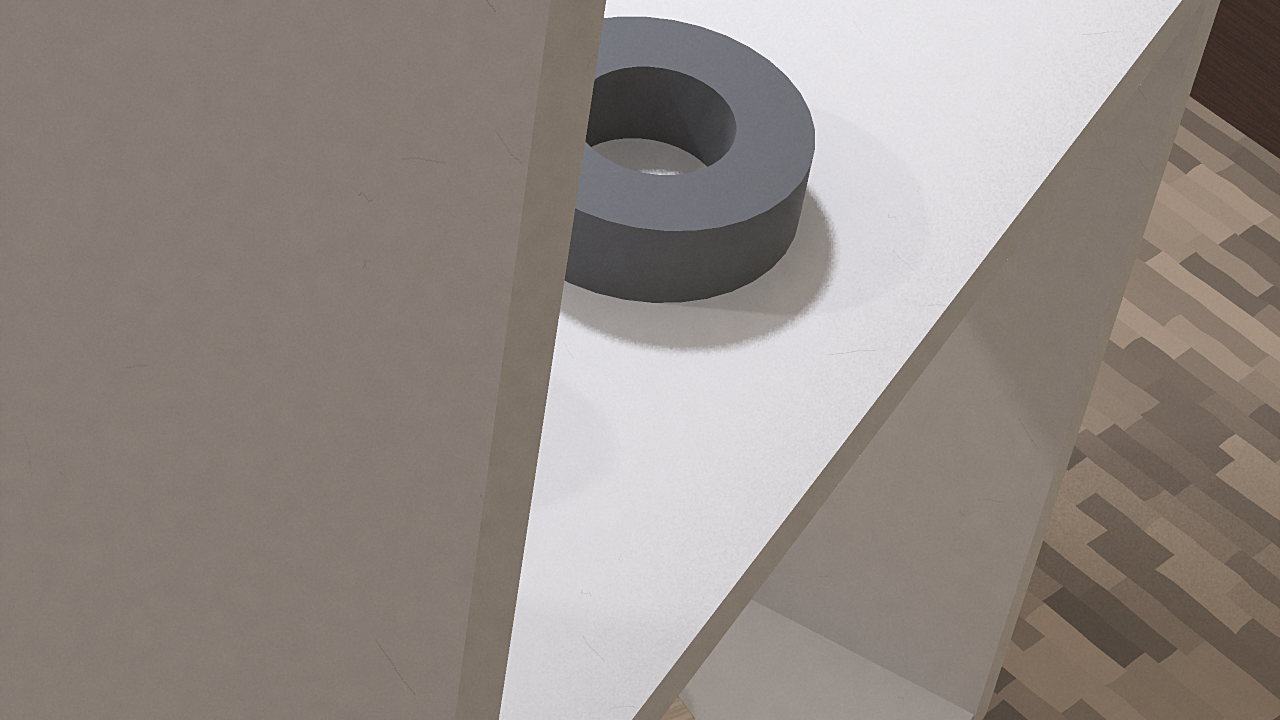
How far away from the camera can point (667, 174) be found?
2.037ft

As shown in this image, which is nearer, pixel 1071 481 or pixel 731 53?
pixel 731 53

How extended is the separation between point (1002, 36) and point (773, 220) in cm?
10.0

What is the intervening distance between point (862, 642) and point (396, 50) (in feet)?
1.87

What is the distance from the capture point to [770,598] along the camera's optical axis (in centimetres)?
91.2

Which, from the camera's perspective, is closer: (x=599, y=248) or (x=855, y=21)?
(x=599, y=248)

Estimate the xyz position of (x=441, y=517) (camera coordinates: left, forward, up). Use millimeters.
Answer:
(26, 402, -20)

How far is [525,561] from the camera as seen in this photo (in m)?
0.54

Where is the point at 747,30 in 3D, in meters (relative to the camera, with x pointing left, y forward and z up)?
(-0.023, 0.656, 0.070)

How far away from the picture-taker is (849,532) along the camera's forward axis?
2.880 feet

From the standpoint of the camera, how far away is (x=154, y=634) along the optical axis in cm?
45.3

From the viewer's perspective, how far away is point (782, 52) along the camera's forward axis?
2.141 ft

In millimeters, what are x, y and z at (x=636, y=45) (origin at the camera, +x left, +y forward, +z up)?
(1, 618, 63)

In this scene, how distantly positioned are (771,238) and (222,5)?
0.802 feet

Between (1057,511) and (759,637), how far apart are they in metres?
0.12

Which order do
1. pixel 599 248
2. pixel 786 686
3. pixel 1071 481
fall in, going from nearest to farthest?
pixel 599 248 → pixel 786 686 → pixel 1071 481

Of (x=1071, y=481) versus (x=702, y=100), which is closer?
(x=702, y=100)

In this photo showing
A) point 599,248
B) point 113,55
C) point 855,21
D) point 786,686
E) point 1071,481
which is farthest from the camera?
point 1071,481

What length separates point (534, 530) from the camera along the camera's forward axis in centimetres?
54.9

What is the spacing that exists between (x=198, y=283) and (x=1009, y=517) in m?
0.47

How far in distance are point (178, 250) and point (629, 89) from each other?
231mm

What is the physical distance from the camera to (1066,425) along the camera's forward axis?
81.1 cm

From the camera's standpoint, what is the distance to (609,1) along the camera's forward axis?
65.7cm
